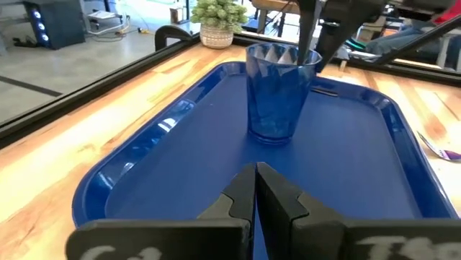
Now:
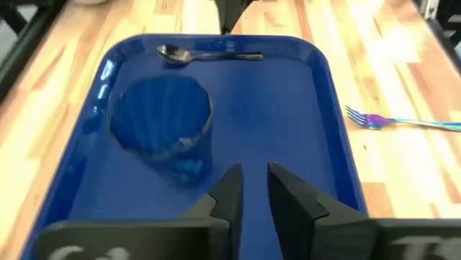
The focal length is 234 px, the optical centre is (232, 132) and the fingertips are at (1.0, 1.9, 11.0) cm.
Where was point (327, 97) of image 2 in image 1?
[400, 132]
